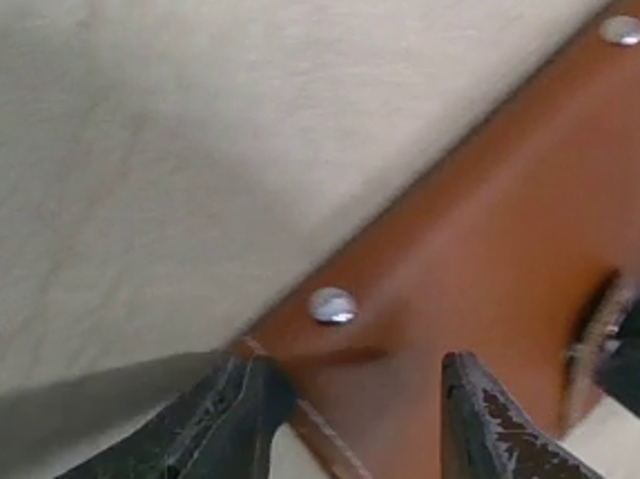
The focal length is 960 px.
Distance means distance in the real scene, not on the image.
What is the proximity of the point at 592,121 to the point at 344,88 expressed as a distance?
0.168 feet

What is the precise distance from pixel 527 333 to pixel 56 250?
9.3 cm

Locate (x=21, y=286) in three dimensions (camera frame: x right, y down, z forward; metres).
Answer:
(-0.038, 0.006, 0.128)

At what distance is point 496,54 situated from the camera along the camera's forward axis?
16.5 cm

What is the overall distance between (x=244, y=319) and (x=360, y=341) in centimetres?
1.9

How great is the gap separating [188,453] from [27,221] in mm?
41

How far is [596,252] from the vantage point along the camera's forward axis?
18.6 cm

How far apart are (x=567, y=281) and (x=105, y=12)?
0.105m

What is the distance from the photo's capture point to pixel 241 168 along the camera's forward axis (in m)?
0.142

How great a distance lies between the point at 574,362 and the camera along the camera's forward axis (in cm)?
19.3

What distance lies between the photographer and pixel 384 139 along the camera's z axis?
6.19 inches

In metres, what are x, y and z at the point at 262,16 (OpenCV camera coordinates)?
(-0.008, -0.031, 0.133)

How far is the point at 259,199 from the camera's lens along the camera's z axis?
147 millimetres

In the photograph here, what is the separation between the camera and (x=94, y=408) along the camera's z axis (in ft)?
0.473

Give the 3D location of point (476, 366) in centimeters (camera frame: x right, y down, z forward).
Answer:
(2.2, 1.8, 13.3)

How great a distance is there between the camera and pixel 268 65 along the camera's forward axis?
0.137m

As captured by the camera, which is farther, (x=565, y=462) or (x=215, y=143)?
(x=215, y=143)

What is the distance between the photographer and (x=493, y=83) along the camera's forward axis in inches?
6.63

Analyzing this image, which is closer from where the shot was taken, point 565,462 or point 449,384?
point 565,462

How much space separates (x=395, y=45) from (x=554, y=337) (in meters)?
0.071
